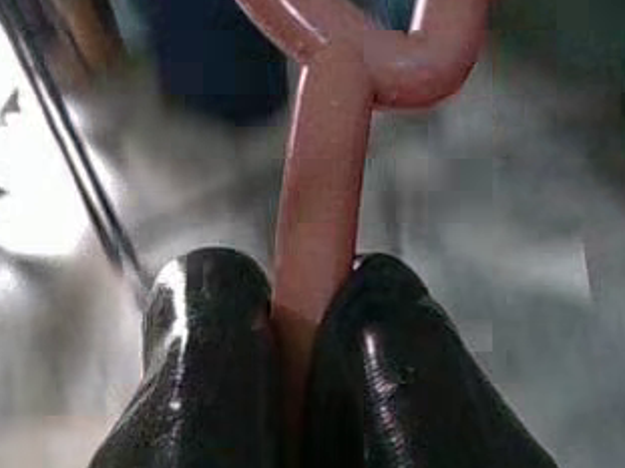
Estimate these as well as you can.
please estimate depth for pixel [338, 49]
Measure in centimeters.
I'd estimate 9.7 centimeters.
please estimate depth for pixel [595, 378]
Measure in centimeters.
I'd estimate 95.7 centimeters.
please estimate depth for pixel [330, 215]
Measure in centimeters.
I'd estimate 8.6 centimeters.
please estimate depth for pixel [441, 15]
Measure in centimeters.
I'd estimate 9.8 centimeters.
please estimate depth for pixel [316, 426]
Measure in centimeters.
I'd estimate 7.2 centimeters.
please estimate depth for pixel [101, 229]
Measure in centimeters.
I'd estimate 128.4 centimeters.
